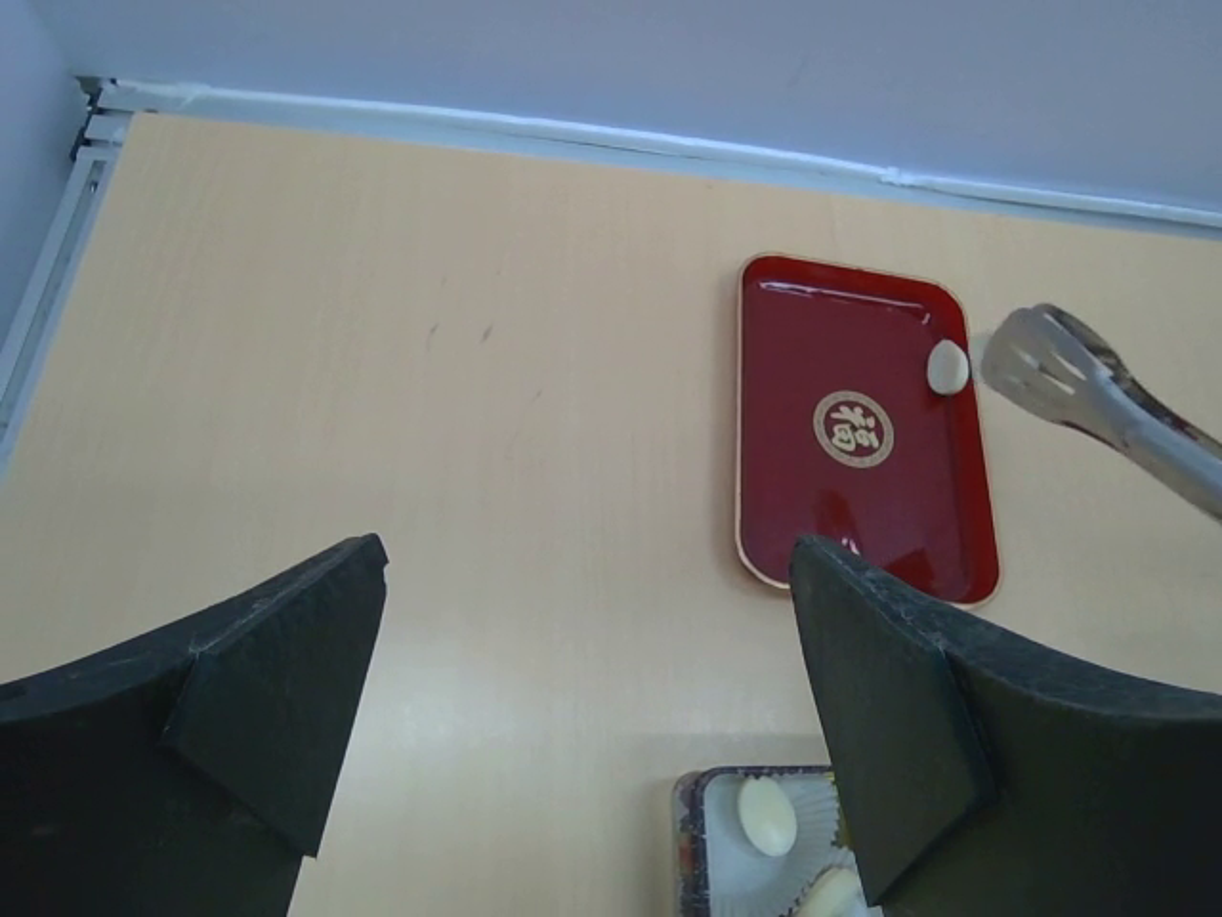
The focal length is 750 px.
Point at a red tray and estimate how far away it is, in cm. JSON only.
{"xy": [854, 457], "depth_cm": 48.3}
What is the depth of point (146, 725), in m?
0.076
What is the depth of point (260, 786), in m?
0.099
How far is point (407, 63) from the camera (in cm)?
51.0
